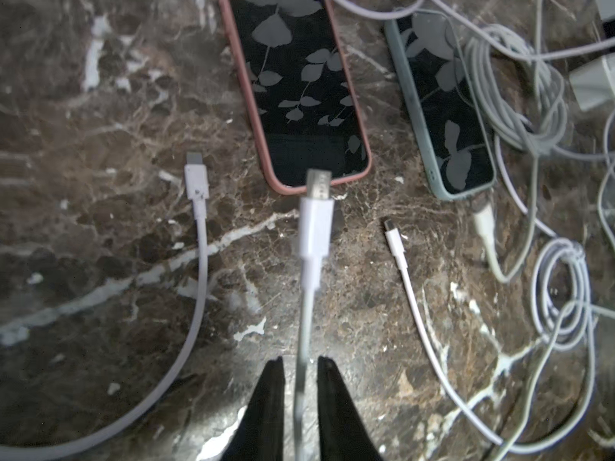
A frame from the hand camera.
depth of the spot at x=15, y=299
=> 3.9 inches
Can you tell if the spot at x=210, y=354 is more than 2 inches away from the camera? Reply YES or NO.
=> YES
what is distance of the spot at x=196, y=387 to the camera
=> 4.8 inches
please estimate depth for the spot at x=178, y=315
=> 4.9 inches
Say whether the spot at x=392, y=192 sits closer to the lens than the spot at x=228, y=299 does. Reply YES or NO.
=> NO
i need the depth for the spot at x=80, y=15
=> 4.7 inches
